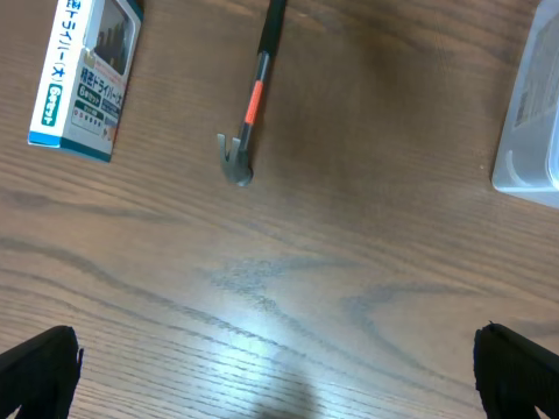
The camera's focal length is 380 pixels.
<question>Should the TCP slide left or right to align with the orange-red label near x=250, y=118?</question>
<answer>left</answer>
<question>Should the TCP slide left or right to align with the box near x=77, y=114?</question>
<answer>left</answer>
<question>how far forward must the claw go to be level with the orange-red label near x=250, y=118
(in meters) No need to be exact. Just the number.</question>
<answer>0.21</answer>
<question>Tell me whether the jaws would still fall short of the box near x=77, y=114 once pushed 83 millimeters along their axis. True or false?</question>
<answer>True.</answer>
